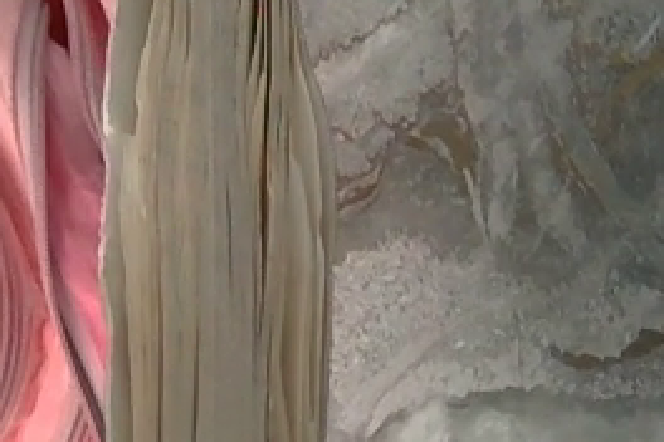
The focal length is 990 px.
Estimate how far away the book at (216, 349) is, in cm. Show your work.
True span: about 1.4 cm
Edge pixels: (111, 349), (328, 349)
Span in pixels = 328 - 111 = 217 px
Depth = focal length * true span / span in pixels = 990 * 1.4 / 217 = 6.4 cm
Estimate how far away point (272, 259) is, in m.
0.062
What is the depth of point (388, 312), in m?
0.300
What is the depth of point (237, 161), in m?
0.062
